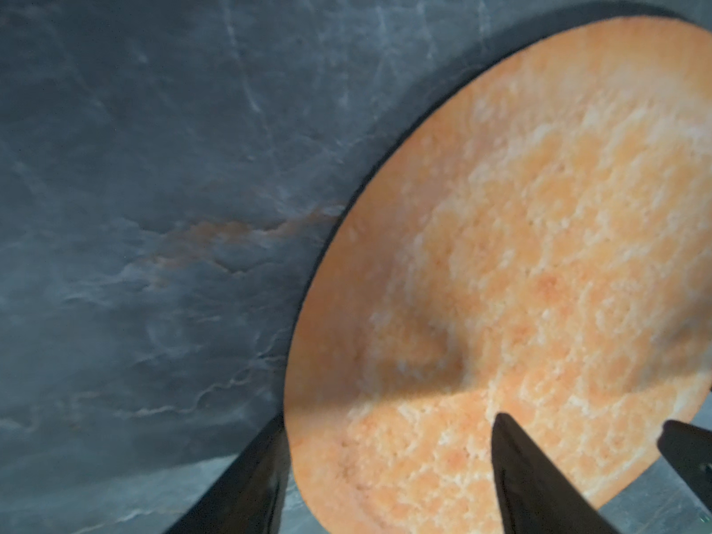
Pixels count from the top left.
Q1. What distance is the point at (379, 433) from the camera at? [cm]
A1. 9.8 cm.

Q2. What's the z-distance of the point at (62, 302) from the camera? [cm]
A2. 7.3 cm.

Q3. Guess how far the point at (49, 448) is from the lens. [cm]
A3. 8.5 cm.

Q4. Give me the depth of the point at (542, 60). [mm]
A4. 69 mm.

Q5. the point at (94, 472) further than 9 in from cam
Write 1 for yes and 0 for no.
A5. 0

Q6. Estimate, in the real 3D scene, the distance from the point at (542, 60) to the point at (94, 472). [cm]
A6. 15.6 cm.

